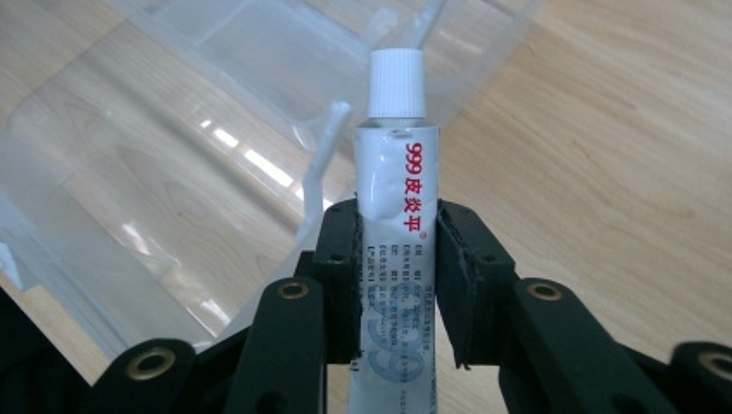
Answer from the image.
### Find out if the box wall at pixel (214, 173) is farther than 400 millimeters from the camera
(yes/no)
No

### Find out if the tube at pixel (392, 207) is farther than 64 millimeters from the camera
(yes/no)
Yes

### Find out if pixel (701, 190) is farther than 550 millimeters from the camera
(yes/no)
No

### Find out if pixel (135, 38) is farther than 550 millimeters from the camera
(yes/no)
No

### Find out if pixel (544, 244) is farther than 100 millimeters from the camera
(yes/no)
Yes

